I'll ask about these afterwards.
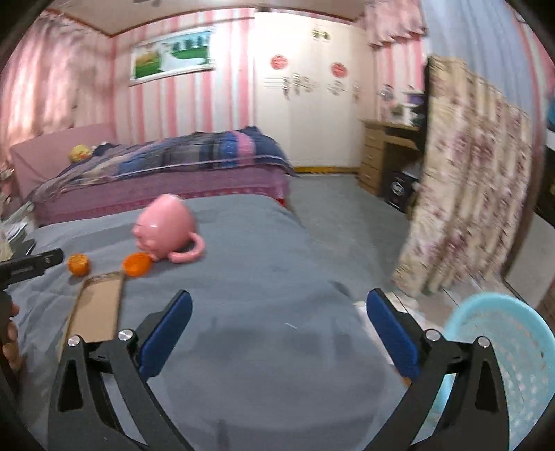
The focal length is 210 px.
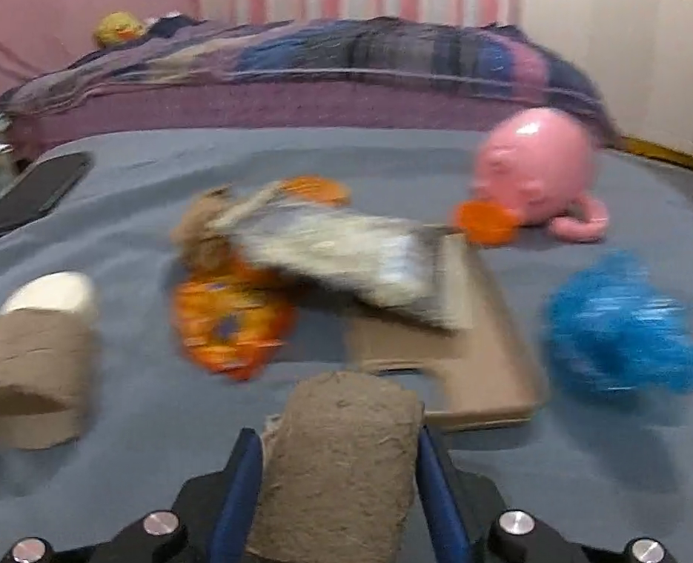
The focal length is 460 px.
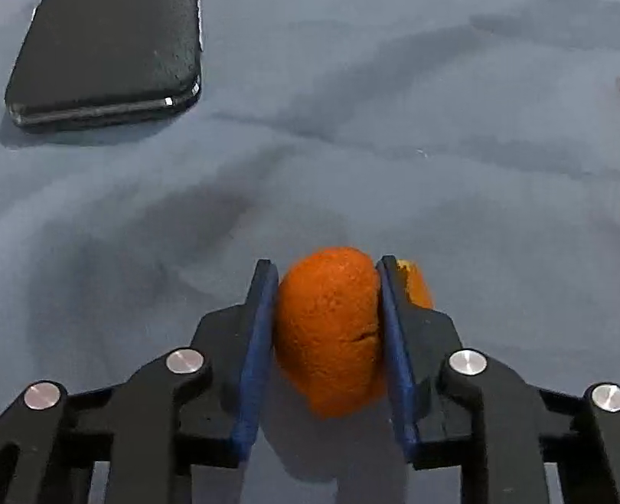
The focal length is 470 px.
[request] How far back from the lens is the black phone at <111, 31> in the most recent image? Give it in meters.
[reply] 0.17 m
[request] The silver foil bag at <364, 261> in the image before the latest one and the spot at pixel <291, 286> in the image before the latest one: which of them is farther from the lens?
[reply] the spot at pixel <291, 286> in the image before the latest one
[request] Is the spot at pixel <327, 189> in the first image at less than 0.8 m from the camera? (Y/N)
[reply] N
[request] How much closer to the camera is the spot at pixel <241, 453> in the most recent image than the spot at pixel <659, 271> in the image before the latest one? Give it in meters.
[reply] 0.18 m
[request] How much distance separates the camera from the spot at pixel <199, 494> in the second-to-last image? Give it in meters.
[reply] 0.08 m
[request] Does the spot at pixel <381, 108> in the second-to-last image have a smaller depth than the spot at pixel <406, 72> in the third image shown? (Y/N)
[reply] N
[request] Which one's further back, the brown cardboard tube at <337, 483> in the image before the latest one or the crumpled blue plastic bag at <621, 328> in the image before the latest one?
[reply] the crumpled blue plastic bag
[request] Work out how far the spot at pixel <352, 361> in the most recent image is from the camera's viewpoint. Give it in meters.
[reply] 0.10 m
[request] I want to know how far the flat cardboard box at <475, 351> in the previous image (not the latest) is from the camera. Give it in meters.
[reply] 0.19 m
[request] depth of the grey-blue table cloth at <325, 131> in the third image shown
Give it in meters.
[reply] 0.17 m
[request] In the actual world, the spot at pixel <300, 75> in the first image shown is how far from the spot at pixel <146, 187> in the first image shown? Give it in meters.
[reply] 2.10 m
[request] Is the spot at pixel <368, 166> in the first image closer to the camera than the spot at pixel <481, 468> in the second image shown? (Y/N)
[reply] N
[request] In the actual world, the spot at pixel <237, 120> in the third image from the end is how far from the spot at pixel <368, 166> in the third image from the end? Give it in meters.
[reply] 1.88 m
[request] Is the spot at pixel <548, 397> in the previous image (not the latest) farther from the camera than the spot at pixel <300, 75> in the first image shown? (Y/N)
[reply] N
